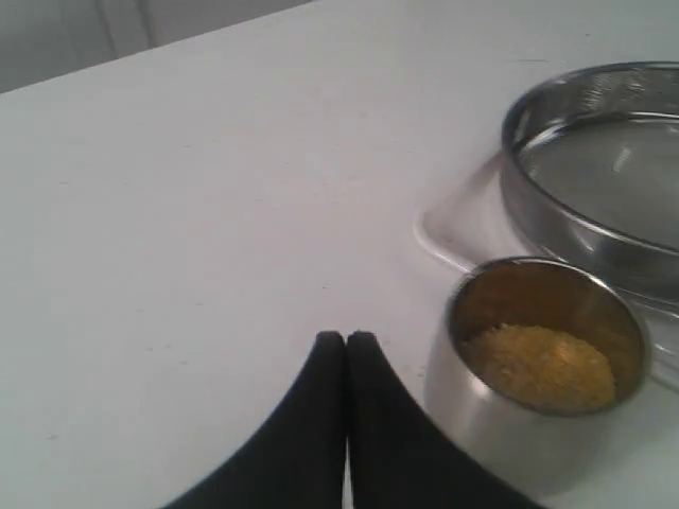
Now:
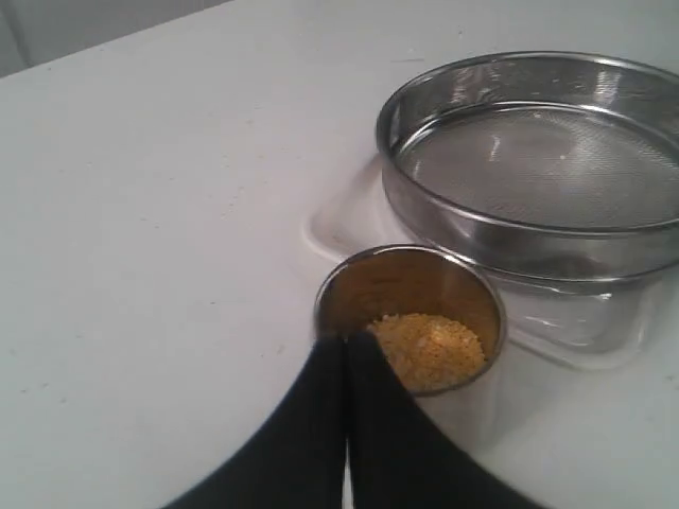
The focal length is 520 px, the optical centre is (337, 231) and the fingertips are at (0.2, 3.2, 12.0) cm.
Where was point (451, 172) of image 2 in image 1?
[574, 181]
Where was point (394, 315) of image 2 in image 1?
[513, 325]
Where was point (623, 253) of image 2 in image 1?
out of view
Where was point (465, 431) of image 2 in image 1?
[588, 455]
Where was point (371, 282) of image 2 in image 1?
[498, 291]
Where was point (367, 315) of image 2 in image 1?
[485, 322]
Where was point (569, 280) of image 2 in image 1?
out of view
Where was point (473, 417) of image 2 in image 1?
[598, 443]
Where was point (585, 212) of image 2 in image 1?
out of view
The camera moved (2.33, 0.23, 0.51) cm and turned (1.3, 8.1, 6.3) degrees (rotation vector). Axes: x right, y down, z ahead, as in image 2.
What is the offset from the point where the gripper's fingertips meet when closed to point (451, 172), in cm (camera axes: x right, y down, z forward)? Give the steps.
In image 1: (574, 181)
Lens distortion: small, but there's too little parallax to triangulate reliably
Depth by eye ≈ 36.1 cm
Right of the camera = (x - centre x) × depth / focal length = (451 - 337) × 36.1 / 520 = 7.9 cm
Down from the camera = (y - centre y) × depth / focal length = (172 - 231) × 36.1 / 520 = -4.1 cm
From the fingertips = (right, down, depth) - fingertips = (7.9, -4.1, 36.1) - (0.2, 3.2, 12.0) = (7.7, -7.3, 24.1) cm
Between the fingers? no
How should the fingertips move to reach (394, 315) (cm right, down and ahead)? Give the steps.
In image 1: (513, 325)
Lens distortion: small
Corrected for the turn = (513, 325) rotated by (-1.3, -8.1, -6.3) degrees = (444, 318)
Shift in x = 444 - 394 = 50 px
Pixels from centre = 444 - 337 = 107 px
Depth = (focal length × move right - pixels from centre × move ahead) / shift = (520 × 2.33 - 107 × 0.51) / 50 = (1211.6 - 54.57) / 50 = 1157.03 / 50 = 23.1 cm
Right of the camera = (x - centre x) × depth / focal length = (394 - 337) × 23.1 / 520 = 2.5 cm
Down from the camera = (y - centre y) × depth / focal length = (315 - 231) × 23.1 / 520 = 3.7 cm
From the fingertips = (right, down, depth) - fingertips = (2.5, 3.7, 23.1) - (0.2, 3.2, 12.0) = (2.3, 0.5, 11.1) cm
Between the fingers? no
